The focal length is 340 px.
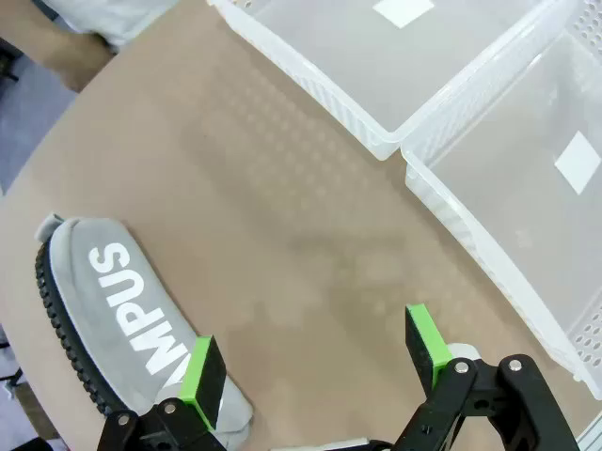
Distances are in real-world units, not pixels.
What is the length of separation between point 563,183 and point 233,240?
0.289 metres

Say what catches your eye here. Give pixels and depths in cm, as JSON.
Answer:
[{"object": "pouch", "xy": [113, 310], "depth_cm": 19.1}]

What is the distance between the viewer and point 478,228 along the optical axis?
0.170 m

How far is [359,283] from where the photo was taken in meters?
0.236

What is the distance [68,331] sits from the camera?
0.532ft

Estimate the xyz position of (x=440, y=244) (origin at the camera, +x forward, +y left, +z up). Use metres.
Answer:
(0.234, -0.106, -0.009)

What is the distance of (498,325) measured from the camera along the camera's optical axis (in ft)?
0.729

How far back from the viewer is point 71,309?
6.57 inches

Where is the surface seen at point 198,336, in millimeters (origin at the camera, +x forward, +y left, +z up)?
(236, 71, -76)

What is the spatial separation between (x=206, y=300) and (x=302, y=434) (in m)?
0.123

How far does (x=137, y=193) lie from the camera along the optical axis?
25.3 centimetres

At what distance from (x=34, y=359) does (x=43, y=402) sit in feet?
0.144

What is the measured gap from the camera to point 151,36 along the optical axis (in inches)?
10.95

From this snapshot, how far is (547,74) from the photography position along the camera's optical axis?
0.818 feet

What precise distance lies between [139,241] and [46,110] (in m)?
1.435
